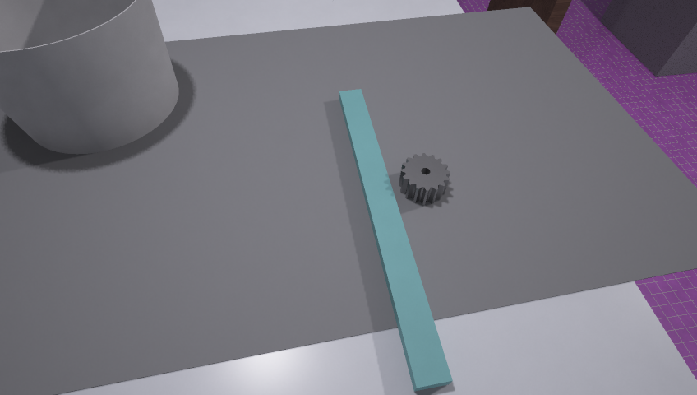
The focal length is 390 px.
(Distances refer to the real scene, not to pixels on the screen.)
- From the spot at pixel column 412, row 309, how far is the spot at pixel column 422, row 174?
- around 4.7 inches
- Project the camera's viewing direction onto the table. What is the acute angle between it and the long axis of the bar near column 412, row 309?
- around 11 degrees
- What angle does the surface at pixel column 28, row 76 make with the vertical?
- around 4 degrees
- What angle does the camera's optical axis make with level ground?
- around 53 degrees
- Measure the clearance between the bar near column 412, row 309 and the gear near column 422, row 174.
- around 0.4 inches
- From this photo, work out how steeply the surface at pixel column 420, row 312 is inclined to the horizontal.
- around 0 degrees
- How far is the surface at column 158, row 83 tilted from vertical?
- around 5 degrees
